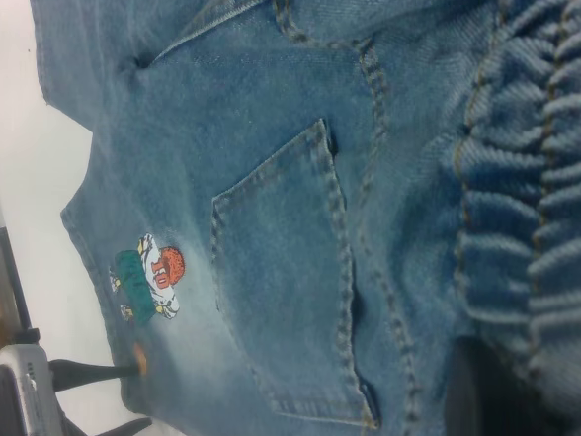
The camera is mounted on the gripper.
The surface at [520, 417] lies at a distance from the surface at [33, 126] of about 63 centimetres.
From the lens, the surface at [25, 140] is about 68 centimetres away.
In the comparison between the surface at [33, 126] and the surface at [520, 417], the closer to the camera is the surface at [520, 417].
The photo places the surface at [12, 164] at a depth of 77 centimetres.
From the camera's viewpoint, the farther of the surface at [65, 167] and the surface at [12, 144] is the surface at [12, 144].
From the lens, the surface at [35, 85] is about 58 centimetres away.
